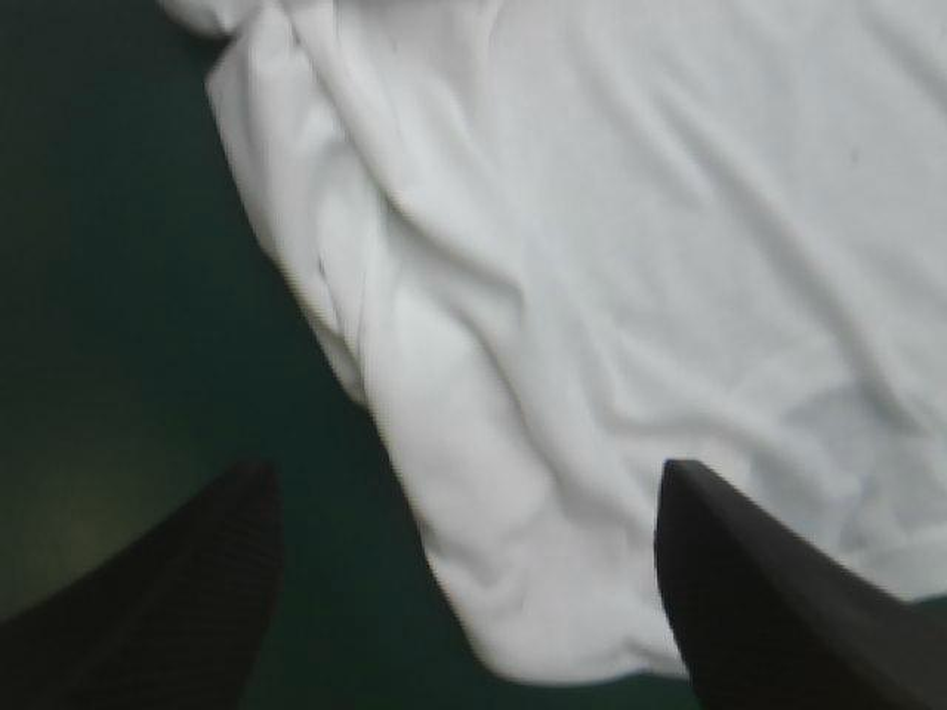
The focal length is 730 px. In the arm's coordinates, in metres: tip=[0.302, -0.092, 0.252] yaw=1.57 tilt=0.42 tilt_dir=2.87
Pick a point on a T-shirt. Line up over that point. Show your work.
T-shirt: at (622, 222)
Going straight down, the gripper lands at: (426, 422)
Gap right in the image ≈ 0.084 m
Gap up in the image ≈ 0.075 m
Image right, in the arm's axes = (cos(yaw), sin(yaw)) = (cos(1.57), sin(1.57)) = (0.001, 1.000)
Image up, in the arm's axes = (-sin(yaw), cos(yaw)) = (-1.000, 0.001)
Move = gap right × image right + gap up × image up = 0.084 × (0.001, 1.000) + 0.075 × (-1.000, 0.001) = (-0.075, 0.084) m
Target = tip + move = (0.302, -0.092) + (-0.075, 0.084) = (0.227, -0.008) m
Distance to move = √((-0.075)² + 0.084²) = 0.113 m
Lined up before moving (within 0.02 m)? 0.113 ≥ 0.02, so no
